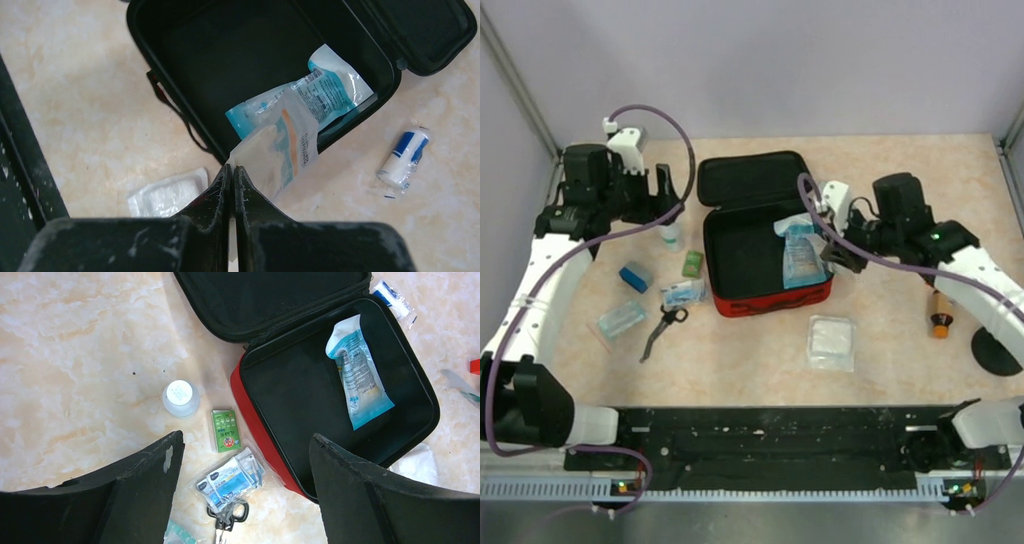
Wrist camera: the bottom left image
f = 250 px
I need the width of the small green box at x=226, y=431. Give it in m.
0.03 metres.

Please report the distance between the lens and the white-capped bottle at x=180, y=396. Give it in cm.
27 centimetres.

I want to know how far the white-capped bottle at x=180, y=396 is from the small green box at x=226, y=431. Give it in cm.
11 centimetres.

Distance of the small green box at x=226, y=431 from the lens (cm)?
36 centimetres.

